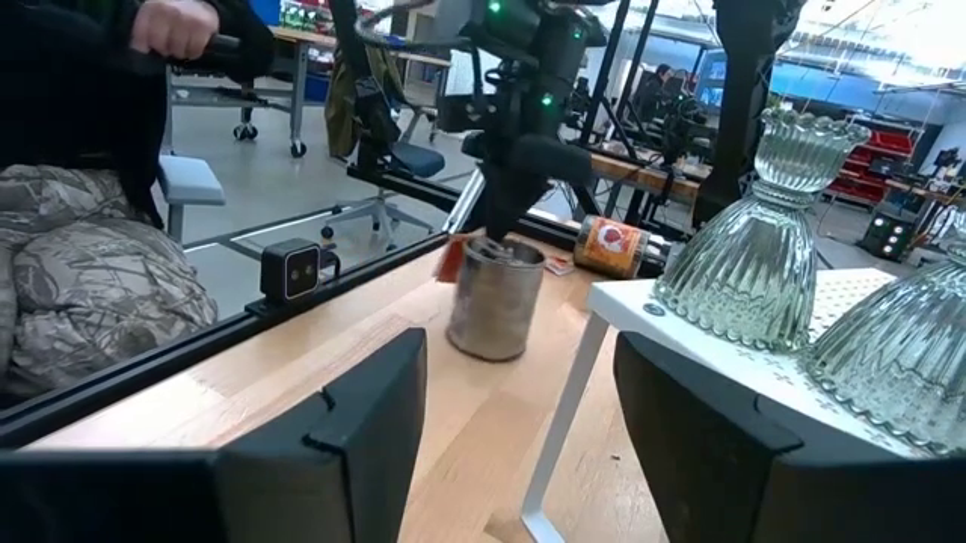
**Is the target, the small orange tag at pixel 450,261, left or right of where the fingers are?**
left

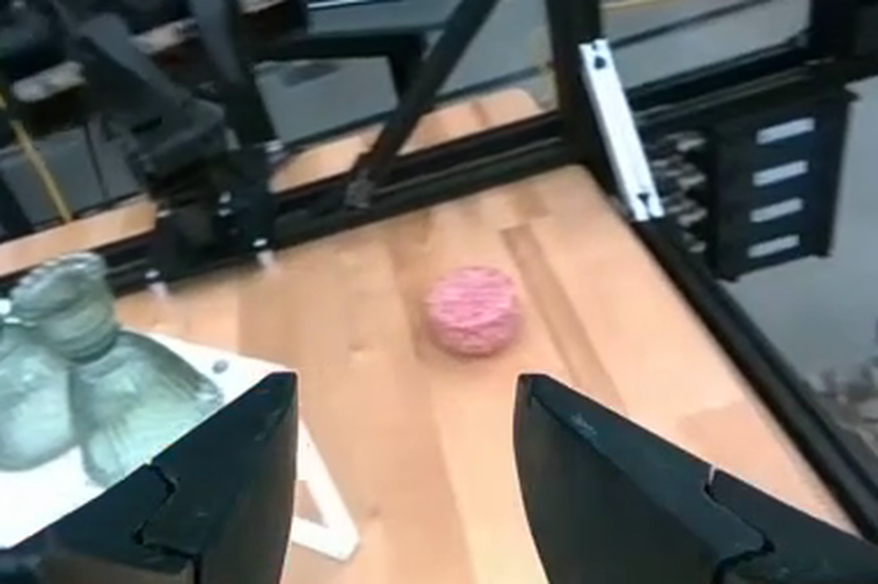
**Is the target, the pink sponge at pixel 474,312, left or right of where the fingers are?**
right

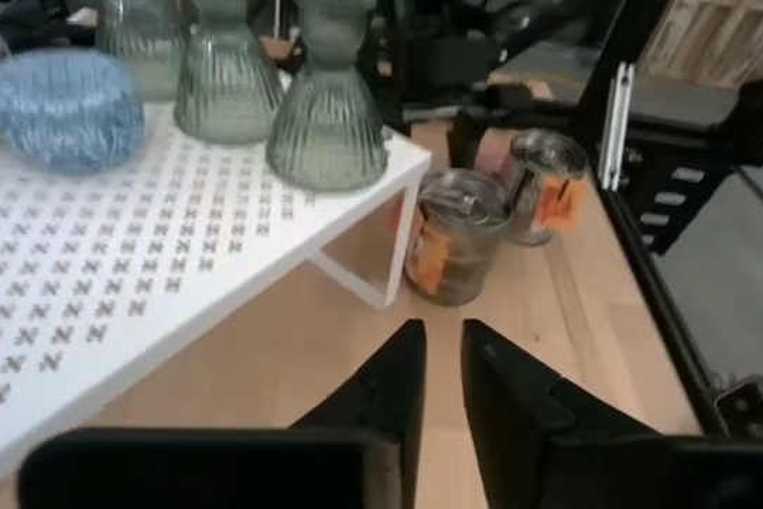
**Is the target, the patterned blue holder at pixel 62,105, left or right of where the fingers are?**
left

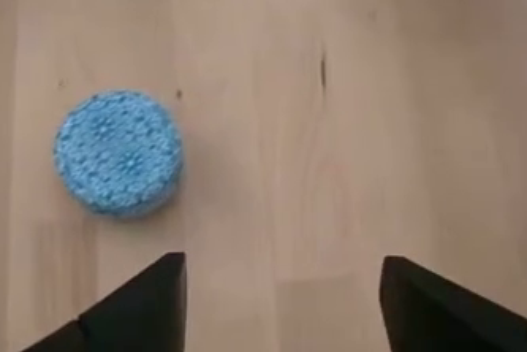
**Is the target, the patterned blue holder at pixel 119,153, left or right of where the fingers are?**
left

